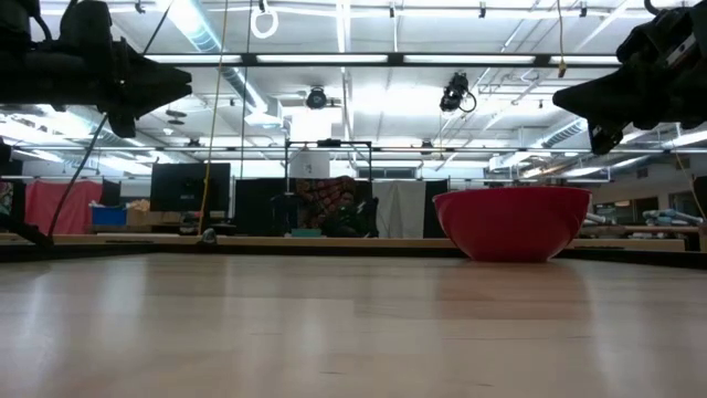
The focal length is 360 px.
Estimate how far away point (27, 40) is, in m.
0.403
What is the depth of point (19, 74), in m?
0.367
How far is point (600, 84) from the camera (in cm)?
37.7
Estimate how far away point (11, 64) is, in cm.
36.4
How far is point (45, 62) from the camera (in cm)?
37.7
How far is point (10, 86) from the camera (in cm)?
36.8
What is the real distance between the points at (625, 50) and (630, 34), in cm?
1.9
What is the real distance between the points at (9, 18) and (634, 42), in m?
0.671
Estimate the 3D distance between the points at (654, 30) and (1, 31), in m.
0.683
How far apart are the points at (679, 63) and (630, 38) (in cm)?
9.6
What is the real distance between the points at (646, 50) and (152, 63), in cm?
55.3
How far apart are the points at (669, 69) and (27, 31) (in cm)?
65.7
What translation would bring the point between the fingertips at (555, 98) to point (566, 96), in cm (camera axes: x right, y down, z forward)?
0.6, 0.0, -1.0
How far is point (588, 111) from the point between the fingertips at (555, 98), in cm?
3.7
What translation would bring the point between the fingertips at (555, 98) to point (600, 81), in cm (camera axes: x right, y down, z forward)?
3.6, -1.3, -2.1
